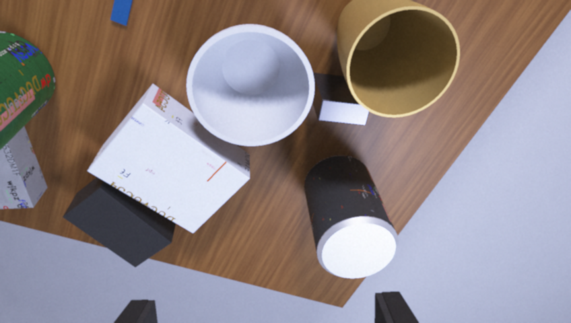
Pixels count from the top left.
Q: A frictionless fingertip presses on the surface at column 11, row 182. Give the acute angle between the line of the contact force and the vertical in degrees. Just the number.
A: 0
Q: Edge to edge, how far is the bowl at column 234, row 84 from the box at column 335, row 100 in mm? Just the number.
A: 6
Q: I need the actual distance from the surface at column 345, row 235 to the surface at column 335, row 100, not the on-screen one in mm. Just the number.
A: 116
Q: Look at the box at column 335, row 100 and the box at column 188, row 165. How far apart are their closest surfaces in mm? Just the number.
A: 91
